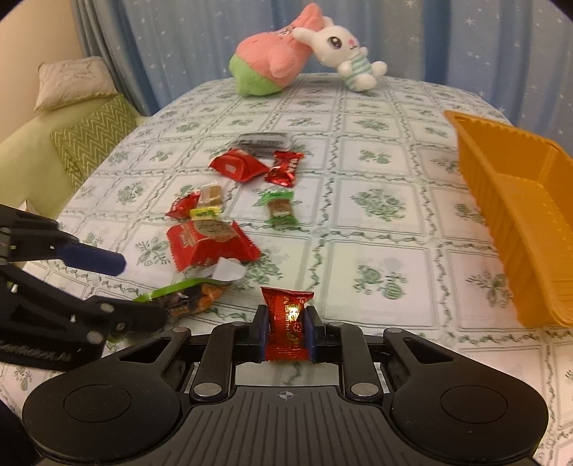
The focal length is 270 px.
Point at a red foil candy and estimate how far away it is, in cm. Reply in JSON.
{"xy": [288, 323], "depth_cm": 13.1}
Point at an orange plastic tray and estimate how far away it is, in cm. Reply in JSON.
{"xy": [501, 222], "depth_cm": 16.5}
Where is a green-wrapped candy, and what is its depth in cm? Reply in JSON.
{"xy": [281, 210], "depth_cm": 22.9}
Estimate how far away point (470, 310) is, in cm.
15.9
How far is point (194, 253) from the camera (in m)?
0.177
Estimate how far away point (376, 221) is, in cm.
22.7
